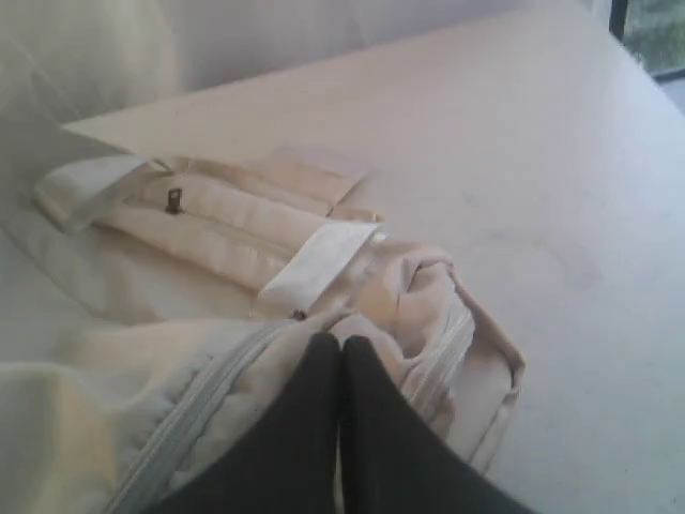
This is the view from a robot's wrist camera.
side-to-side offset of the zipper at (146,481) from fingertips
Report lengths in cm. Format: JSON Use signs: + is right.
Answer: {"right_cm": -7}
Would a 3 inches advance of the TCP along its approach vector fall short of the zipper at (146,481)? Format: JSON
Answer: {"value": false}
